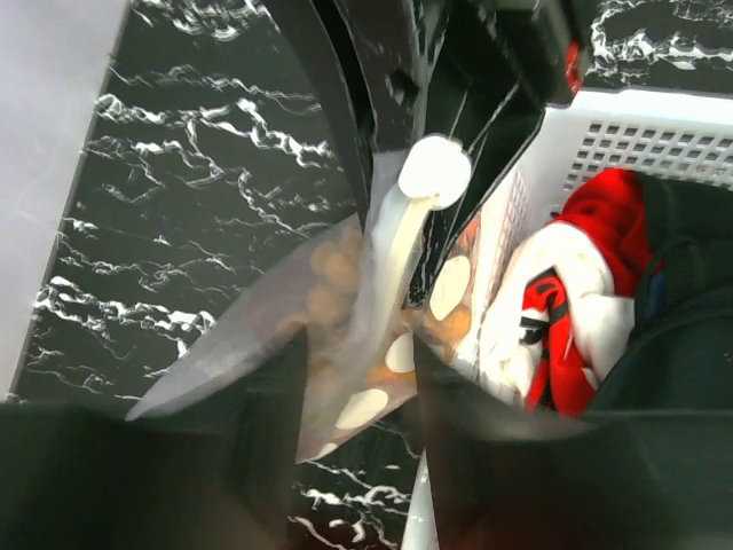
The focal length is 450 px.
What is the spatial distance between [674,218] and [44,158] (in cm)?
55.0

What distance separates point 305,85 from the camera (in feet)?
1.42

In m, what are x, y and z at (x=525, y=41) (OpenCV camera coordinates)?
(0.040, -0.061, 0.114)

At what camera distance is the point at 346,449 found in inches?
15.02

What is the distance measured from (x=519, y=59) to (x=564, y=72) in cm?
1.5

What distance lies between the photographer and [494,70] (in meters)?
0.12

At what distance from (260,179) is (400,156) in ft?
1.11

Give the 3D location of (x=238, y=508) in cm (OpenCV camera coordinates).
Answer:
(-2.2, 3.9, 7.6)

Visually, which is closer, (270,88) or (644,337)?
(644,337)

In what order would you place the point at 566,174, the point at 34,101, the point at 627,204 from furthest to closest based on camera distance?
1. the point at 34,101
2. the point at 566,174
3. the point at 627,204

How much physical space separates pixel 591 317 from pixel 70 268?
496 millimetres

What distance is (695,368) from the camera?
213 mm

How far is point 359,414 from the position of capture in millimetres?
219

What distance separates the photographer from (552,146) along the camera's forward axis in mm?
300

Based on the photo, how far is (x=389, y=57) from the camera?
100 millimetres

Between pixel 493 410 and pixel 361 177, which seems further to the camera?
pixel 361 177

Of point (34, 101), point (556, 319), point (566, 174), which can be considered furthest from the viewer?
point (34, 101)

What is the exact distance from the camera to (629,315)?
0.26 meters

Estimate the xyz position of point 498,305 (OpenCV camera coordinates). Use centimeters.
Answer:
(8.1, 1.6, 27.6)

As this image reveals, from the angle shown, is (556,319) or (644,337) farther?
(556,319)

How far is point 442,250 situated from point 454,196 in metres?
0.05

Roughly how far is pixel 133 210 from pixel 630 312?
45.5 cm

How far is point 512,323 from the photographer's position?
275mm
